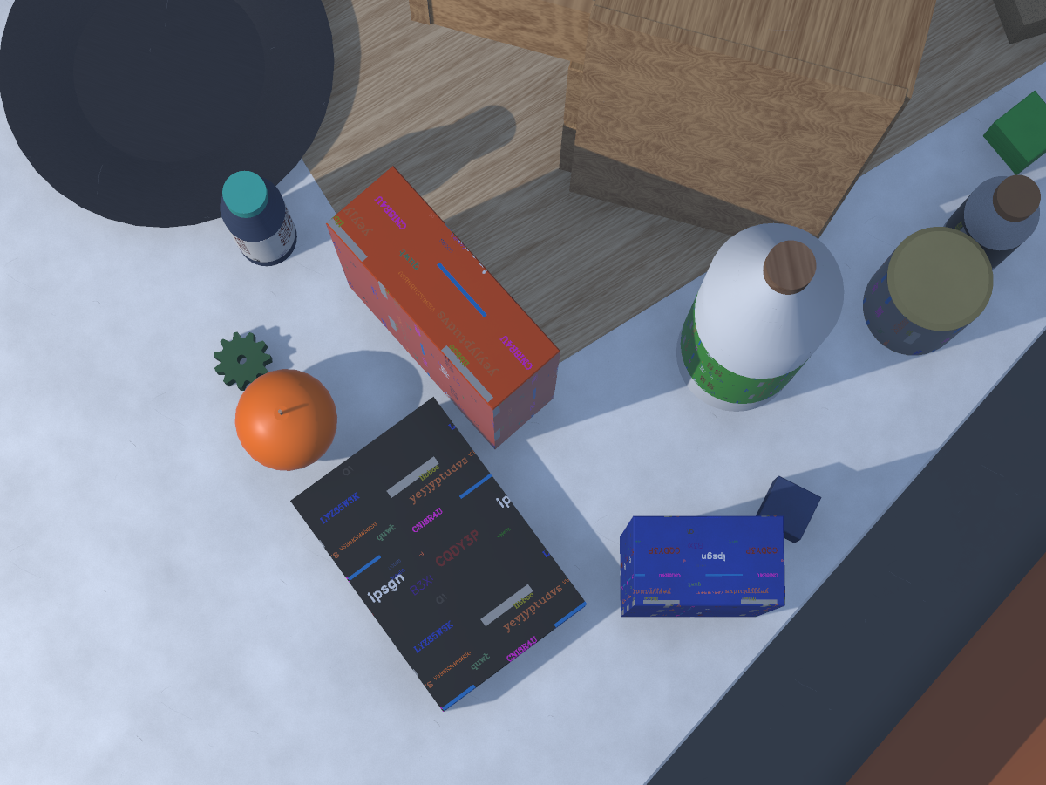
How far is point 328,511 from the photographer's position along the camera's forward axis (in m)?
1.508

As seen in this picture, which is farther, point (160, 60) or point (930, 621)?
point (930, 621)

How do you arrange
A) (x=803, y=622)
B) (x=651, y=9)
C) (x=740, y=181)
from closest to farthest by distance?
1. (x=651, y=9)
2. (x=740, y=181)
3. (x=803, y=622)

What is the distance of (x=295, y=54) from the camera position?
157.7cm

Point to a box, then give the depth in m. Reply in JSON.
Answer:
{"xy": [702, 566], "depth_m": 1.367}

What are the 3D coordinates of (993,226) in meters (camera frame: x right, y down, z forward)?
(0.327, -0.115, 1.457)

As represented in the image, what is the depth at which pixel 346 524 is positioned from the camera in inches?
59.33

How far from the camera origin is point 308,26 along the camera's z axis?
157.8cm

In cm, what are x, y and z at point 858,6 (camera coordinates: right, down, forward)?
(18.9, -21.8, 118.4)

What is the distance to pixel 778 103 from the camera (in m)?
1.236

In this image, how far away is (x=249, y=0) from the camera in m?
1.588

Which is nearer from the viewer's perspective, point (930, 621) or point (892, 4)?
point (892, 4)

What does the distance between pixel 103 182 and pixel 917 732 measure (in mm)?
1162

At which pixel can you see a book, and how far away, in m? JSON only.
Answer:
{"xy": [438, 554], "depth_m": 1.504}

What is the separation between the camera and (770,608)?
55.14 inches

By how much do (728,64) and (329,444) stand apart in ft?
1.517

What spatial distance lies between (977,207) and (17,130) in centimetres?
70.3

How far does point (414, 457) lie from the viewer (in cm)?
151.5

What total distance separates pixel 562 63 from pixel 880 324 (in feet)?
1.024
